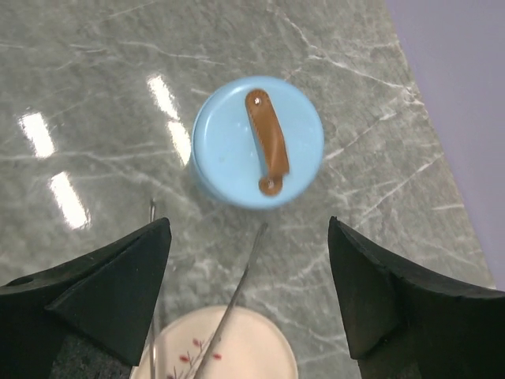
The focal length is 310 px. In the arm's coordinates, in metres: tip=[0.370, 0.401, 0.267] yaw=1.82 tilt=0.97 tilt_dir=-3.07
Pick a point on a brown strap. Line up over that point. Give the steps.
Brown strap: pixel (262, 114)
Spot straight below the gripper: (205, 216)
Error right in the picture ≈ 0.028 m
Error up in the picture ≈ 0.080 m
Picture right, in the arm's axes = (cos(yaw), sin(yaw)) = (cos(1.82), sin(1.82)) = (-0.247, 0.969)
Picture up, in the arm's axes = (-sin(yaw), cos(yaw)) = (-0.969, -0.247)
Move = error right × picture right + error up × picture up = 0.028 × (-0.247, 0.969) + 0.080 × (-0.969, -0.247) = (-0.084, 0.007) m
Goal = tip + move = (0.370, 0.401) + (-0.084, 0.007) = (0.286, 0.408) m
Length of the move = √((-0.084)² + 0.007²) = 0.084 m
Lined up already (within 0.02 m)? 0.084 ≥ 0.02, so no
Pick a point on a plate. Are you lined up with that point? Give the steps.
Plate: pixel (253, 350)
Spot straight below the gripper: (205, 216)
Error right in the picture ≈ 0.064 m
Error up in the picture ≈ -0.173 m
Picture right, in the arm's axes = (cos(yaw), sin(yaw)) = (cos(1.82), sin(1.82)) = (-0.247, 0.969)
Picture up, in the arm's axes = (-sin(yaw), cos(yaw)) = (-0.969, -0.247)
Move = error right × picture right + error up × picture up = 0.064 × (-0.247, 0.969) + (-0.173) × (-0.969, -0.247) = (0.152, 0.105) m
Goal = tip + move = (0.370, 0.401) + (0.152, 0.105) = (0.522, 0.506) m
Length of the move = √(0.152² + 0.105²) = 0.185 m
Lined up (within 0.02 m)? 0.185 ≥ 0.02, so no
